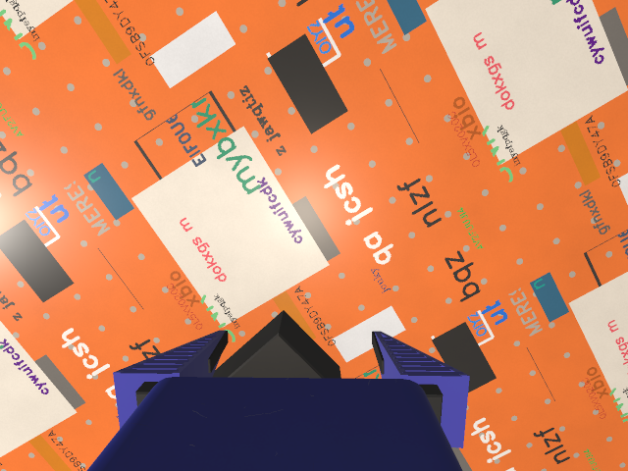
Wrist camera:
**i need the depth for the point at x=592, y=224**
0.164 m.

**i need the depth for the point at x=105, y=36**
0.147 m.

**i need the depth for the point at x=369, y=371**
0.177 m.

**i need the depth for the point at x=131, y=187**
0.159 m.

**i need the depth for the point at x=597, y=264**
0.168 m.

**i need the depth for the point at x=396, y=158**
0.157 m.

